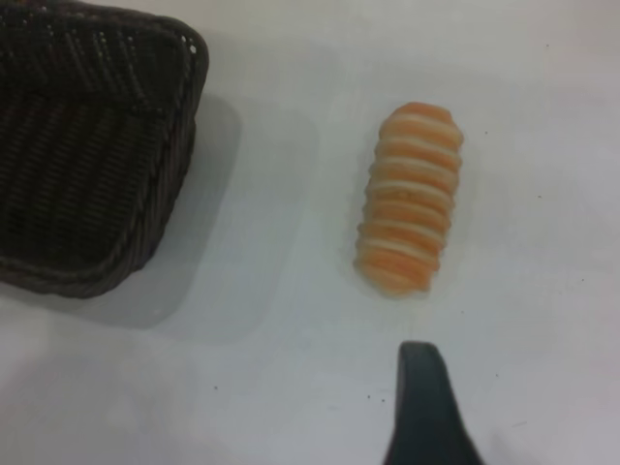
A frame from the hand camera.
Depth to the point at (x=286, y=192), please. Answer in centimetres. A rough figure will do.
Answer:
47 cm, roughly.
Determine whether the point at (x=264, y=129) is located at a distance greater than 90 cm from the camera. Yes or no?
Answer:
No
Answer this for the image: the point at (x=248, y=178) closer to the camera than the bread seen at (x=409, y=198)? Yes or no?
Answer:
No
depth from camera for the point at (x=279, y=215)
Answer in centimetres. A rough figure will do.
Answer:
About 46 cm.
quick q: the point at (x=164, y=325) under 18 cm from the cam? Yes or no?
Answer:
No
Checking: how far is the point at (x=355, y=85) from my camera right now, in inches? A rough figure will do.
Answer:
Approximately 20 in.
